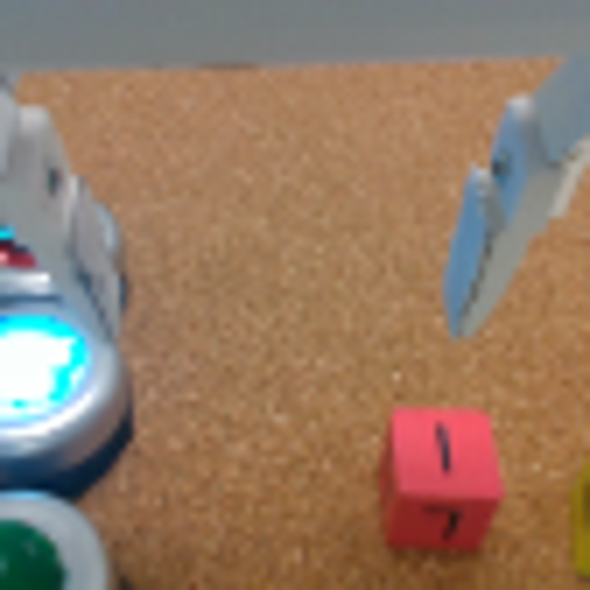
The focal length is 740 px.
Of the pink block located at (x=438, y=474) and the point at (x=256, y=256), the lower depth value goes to the pink block located at (x=438, y=474).
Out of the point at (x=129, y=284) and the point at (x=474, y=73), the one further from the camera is the point at (x=474, y=73).
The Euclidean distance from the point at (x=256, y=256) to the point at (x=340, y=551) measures 15.2cm.
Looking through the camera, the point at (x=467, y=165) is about 41.7cm away.
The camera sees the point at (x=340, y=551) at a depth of 25.6cm.
